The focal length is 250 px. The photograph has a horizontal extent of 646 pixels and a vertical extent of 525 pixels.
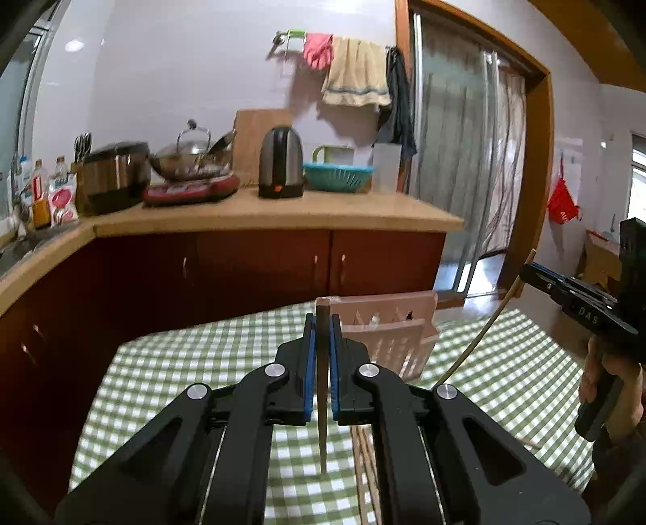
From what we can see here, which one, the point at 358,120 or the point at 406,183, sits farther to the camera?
the point at 406,183

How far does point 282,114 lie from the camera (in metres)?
0.955

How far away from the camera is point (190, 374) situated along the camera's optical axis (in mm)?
346

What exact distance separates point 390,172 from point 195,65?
1.053 m

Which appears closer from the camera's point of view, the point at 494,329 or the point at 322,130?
the point at 494,329

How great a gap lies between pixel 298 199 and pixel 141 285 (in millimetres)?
561

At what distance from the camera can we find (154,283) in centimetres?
61.2

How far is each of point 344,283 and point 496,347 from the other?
1.474 feet

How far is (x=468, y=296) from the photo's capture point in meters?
1.751

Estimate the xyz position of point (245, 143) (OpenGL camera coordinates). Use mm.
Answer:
(-334, 510, -963)

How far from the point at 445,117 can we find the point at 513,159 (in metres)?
0.797

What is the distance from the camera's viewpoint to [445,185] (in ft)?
4.920

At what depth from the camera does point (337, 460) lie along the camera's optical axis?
9.47 inches

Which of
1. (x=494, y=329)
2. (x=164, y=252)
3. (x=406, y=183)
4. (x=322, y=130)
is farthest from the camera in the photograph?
(x=406, y=183)

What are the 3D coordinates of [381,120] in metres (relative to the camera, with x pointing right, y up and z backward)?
(0.276, 0.660, -1.016)

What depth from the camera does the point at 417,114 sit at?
1126mm

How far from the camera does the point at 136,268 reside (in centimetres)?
58.3
